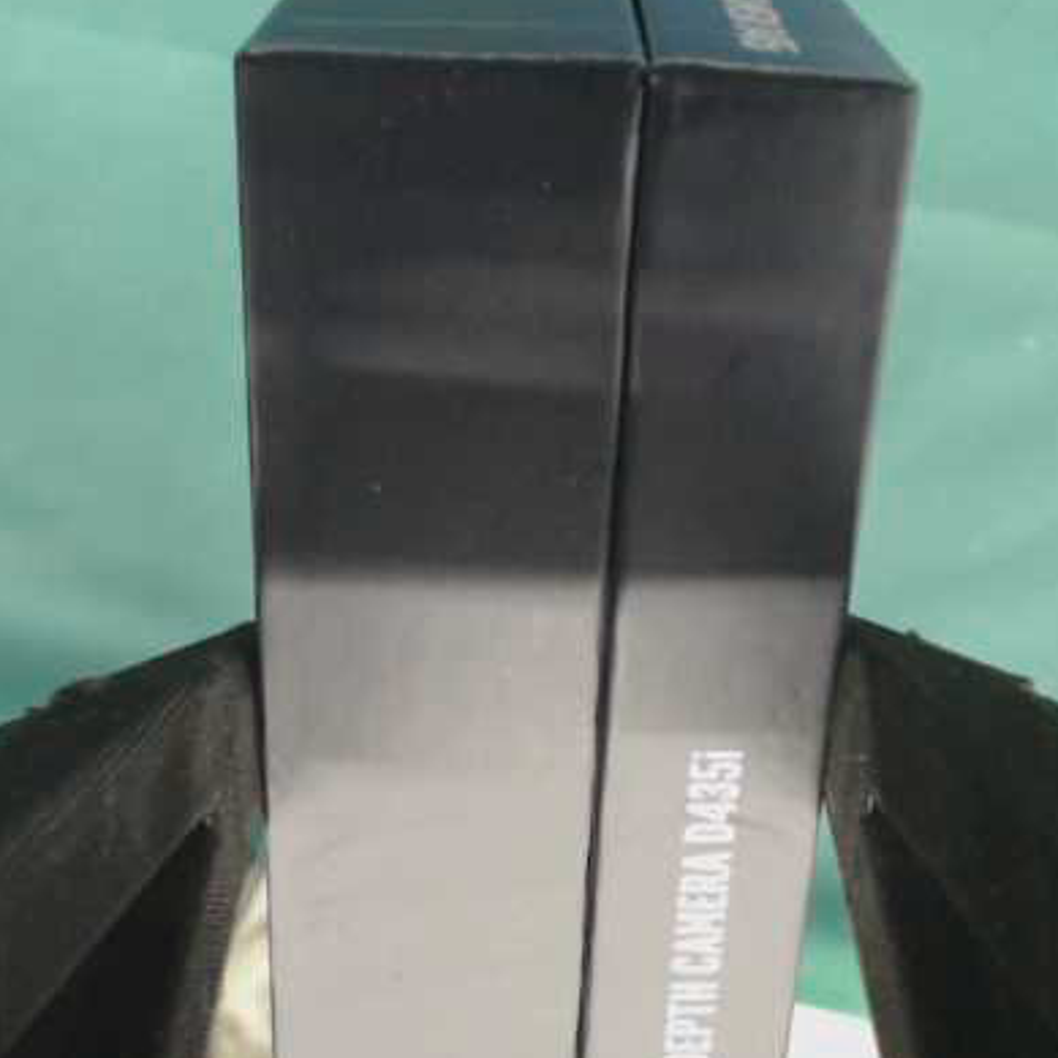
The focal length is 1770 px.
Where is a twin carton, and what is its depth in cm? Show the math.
Pixel: (444, 412)
Edges: (257, 554), (852, 554)
Size in pixels = 852 - 257 = 595 px
Physical size ≈ 4.4 cm
Distance = focal length × physical size / size in pixels = 1770 × 4.4 / 595 = 13.1 cm
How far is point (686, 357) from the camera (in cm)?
12.2
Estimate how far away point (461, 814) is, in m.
0.15
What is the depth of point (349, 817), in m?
0.15
